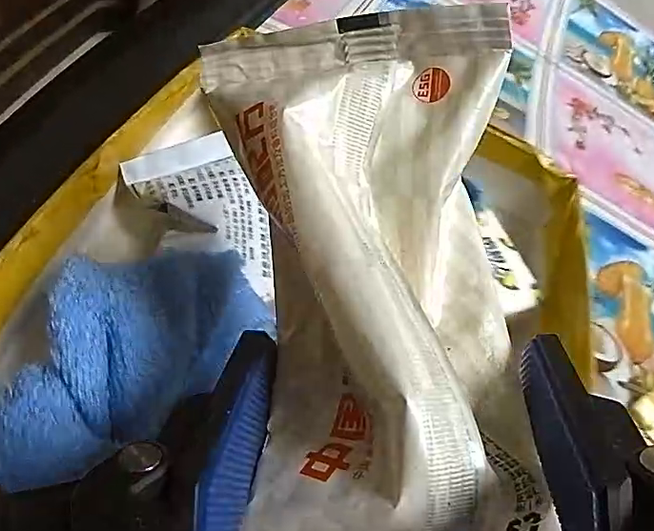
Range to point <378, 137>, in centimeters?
11.5
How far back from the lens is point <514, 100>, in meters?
0.372
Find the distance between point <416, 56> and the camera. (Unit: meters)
0.117
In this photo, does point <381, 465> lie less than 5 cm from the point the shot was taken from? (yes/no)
No.
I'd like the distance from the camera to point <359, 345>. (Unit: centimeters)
9.8
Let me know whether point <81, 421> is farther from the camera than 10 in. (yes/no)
No.
